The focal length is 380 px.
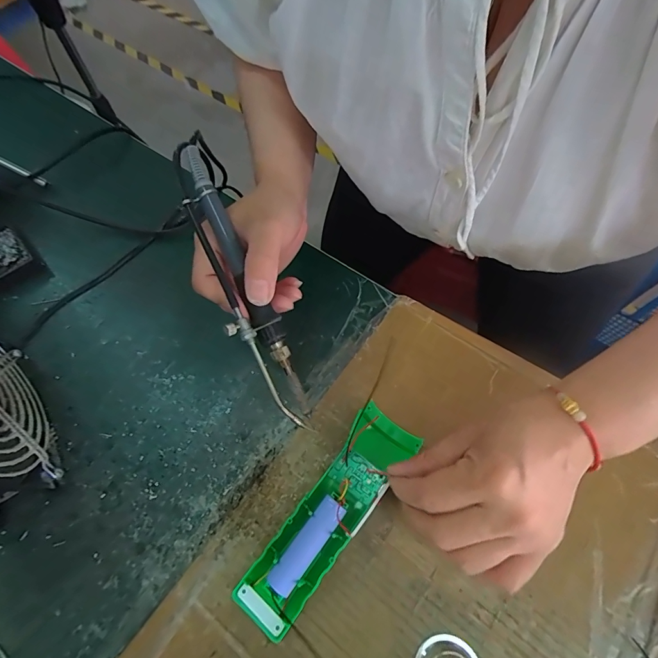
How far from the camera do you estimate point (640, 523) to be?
0.276 m

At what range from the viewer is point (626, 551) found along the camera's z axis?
0.267 m

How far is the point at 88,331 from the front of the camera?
344 millimetres

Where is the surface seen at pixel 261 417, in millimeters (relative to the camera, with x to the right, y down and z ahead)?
(-57, 75, 321)

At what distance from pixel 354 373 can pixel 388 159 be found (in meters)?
0.173

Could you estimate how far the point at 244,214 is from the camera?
10.32 inches

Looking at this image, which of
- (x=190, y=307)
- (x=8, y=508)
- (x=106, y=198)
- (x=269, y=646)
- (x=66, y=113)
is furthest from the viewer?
(x=66, y=113)

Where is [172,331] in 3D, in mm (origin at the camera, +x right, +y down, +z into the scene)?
(-147, 3, 355)

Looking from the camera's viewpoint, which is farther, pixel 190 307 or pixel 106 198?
pixel 106 198

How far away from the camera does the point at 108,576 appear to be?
0.263m

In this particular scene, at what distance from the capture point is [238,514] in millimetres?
280

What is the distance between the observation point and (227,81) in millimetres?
1423

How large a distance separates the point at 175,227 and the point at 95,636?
343 mm

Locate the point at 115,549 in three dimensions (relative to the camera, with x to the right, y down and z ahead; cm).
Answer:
(-15.2, 15.8, 27.0)

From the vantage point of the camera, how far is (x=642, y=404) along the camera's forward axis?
205 mm

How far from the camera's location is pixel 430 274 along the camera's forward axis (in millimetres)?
849

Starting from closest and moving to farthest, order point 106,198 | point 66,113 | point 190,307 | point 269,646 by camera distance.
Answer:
1. point 269,646
2. point 190,307
3. point 106,198
4. point 66,113

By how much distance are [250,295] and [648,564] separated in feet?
1.080

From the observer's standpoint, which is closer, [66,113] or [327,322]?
[327,322]

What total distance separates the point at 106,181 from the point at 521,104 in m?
0.454

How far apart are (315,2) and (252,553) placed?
13.43 inches

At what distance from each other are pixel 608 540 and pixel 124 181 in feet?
1.954

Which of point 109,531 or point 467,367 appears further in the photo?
point 467,367
